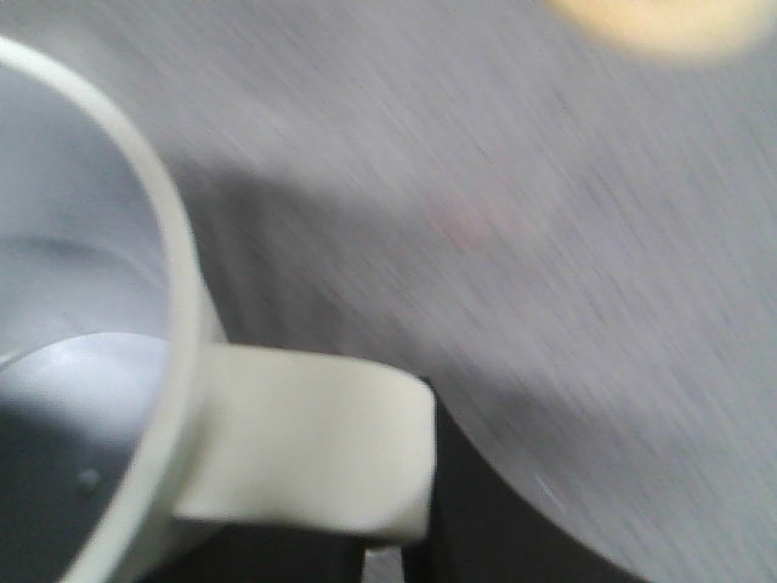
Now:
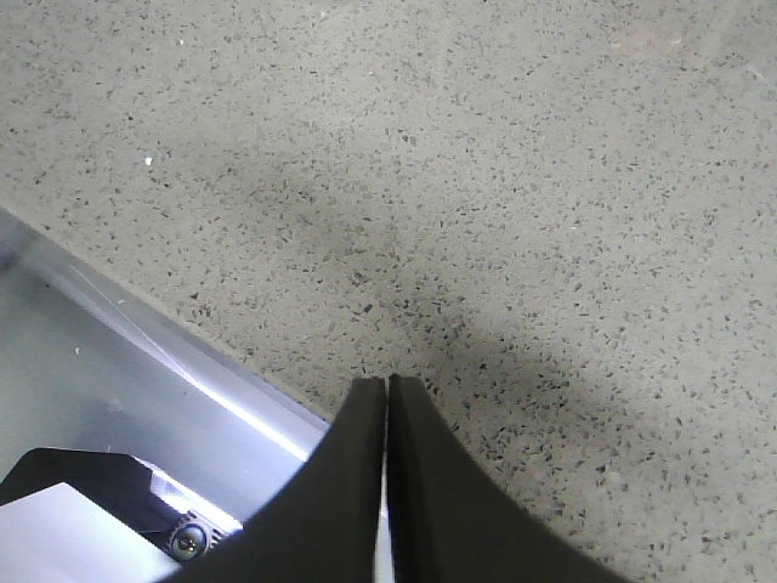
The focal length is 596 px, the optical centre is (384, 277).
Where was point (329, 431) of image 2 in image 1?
on the gripper
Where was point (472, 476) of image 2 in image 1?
on the gripper
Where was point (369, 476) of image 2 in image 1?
on the gripper
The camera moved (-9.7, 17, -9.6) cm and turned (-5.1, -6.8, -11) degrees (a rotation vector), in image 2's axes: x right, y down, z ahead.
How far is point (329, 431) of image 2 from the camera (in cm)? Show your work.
Match in image 1: it moves with the camera, so can't triangulate
Depth ~ 9.1 cm
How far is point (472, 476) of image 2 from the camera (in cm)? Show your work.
Match in image 1: it moves with the camera, so can't triangulate
Depth ~ 7.9 cm
